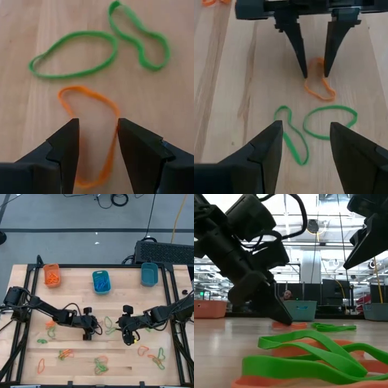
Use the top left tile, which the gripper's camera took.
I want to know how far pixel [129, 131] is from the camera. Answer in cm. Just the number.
8.9
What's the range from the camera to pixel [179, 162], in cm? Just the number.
6.0
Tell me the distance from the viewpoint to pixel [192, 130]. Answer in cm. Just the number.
11.2
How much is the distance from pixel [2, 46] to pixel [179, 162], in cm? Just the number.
16.3
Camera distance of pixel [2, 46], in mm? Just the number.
154
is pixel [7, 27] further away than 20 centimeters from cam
no
